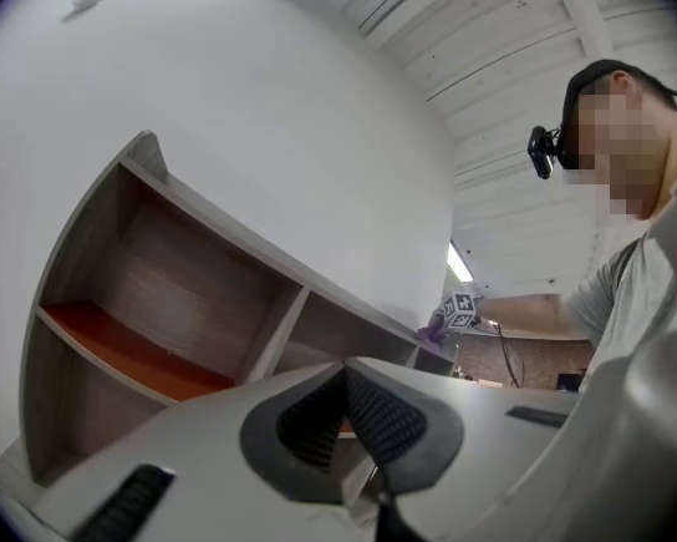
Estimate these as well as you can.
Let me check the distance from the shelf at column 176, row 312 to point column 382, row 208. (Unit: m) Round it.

0.61 m

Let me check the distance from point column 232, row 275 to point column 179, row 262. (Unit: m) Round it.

0.10 m

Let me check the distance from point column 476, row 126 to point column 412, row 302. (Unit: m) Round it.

1.54 m

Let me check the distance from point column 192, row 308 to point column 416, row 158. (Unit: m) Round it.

0.99 m

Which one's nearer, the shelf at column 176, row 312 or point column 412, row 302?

The shelf at column 176, row 312

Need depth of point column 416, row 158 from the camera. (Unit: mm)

773 mm

